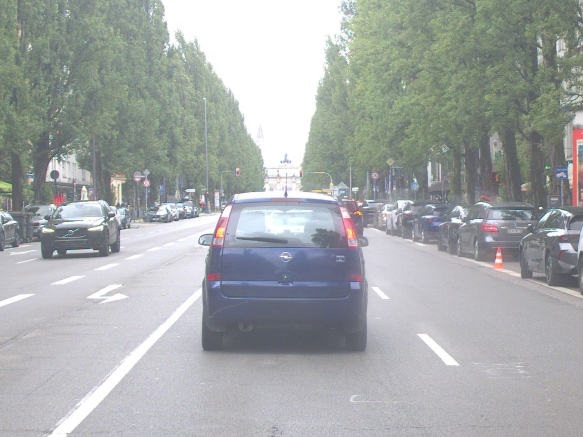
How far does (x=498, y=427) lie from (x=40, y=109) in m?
71.5

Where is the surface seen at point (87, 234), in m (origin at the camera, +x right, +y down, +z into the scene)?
(-5.89, 0.45, 41.40)

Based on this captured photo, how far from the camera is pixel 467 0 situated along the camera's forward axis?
65199mm

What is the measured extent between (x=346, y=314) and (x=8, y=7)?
61.4m

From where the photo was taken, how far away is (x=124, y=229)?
4235 cm

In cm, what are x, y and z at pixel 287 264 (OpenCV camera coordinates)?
(-4, 43, 1347)

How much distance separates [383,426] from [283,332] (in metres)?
4.46

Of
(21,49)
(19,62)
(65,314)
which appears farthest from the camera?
(19,62)

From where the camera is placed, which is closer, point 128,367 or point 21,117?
point 128,367

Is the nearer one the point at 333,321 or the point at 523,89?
the point at 333,321

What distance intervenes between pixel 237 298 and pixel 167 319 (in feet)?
15.8

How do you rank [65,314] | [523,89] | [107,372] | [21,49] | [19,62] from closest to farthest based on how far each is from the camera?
1. [107,372]
2. [65,314]
3. [523,89]
4. [21,49]
5. [19,62]

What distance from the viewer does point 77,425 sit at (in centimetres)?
966

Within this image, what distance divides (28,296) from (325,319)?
1052 centimetres

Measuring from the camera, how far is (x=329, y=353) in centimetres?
1436

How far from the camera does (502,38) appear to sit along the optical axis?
177 ft

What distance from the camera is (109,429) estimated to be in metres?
9.48

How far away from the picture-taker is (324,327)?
13.5 metres

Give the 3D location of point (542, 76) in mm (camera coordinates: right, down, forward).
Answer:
(9185, -5190, 52185)

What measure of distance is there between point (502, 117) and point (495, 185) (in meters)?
13.7

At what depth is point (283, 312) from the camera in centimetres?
1351

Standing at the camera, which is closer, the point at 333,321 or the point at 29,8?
the point at 333,321

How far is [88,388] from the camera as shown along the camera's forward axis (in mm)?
11443
